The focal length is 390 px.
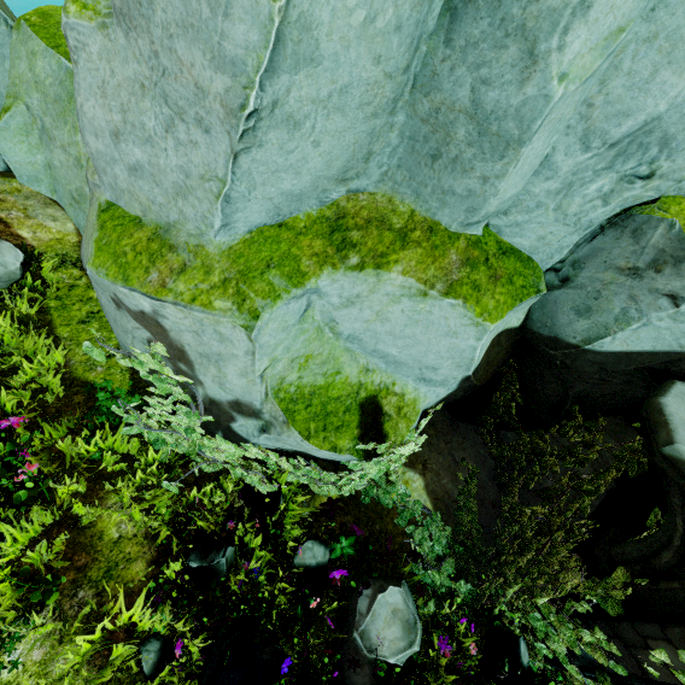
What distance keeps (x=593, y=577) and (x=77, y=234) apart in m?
7.50

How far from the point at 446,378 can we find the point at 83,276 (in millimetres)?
4940

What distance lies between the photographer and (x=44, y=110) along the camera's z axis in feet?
16.9

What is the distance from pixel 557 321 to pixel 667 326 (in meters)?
0.87

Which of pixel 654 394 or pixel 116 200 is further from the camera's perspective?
pixel 116 200

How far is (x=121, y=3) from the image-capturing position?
254 centimetres

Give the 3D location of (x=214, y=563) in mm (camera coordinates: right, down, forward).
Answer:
(-1205, 2070, 3650)

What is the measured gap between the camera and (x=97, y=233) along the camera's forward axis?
12.6 ft

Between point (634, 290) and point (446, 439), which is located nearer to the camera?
point (634, 290)

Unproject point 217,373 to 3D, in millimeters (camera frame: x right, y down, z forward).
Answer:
(-1234, 299, 3810)

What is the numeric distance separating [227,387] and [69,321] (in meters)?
2.48

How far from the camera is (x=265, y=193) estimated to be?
313 centimetres

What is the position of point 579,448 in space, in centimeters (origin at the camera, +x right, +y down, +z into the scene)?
(279, 124, 460)

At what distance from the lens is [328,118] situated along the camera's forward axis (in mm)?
2743

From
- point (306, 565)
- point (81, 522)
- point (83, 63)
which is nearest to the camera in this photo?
point (83, 63)

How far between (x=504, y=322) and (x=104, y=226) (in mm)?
4186

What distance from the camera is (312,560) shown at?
4327 millimetres

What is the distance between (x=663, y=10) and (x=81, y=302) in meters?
6.17

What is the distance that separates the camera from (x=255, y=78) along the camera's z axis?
229cm

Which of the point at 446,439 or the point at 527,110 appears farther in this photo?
the point at 446,439

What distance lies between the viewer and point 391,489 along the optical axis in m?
5.29

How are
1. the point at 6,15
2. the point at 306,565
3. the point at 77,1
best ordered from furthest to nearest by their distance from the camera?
the point at 6,15 → the point at 306,565 → the point at 77,1

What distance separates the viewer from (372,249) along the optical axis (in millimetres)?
3377
